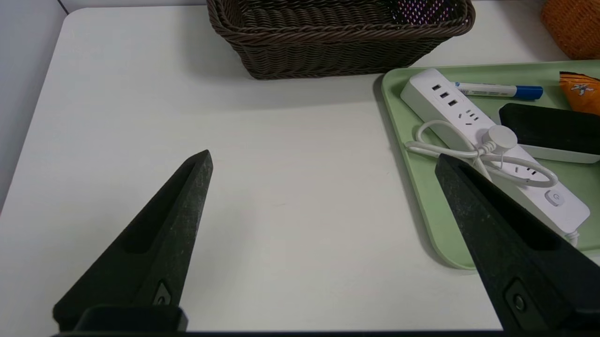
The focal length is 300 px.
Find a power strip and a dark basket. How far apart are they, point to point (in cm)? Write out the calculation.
Power strip: at (432, 96), depth ≈ 36.1 cm
Dark basket: at (294, 38), depth ≈ 30.0 cm
Difference across the image ≈ 17.0 cm
Depth difference = 36.1 − 30.0 = 6.1 cm
Total distance = √(difference across the image² + depth difference²) = √(17.0² + 6.1²) = 18.1 cm
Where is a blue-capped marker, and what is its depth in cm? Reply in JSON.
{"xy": [530, 92], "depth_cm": 40.0}
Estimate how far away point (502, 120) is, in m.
0.357
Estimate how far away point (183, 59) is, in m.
0.405
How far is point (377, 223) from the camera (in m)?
0.317
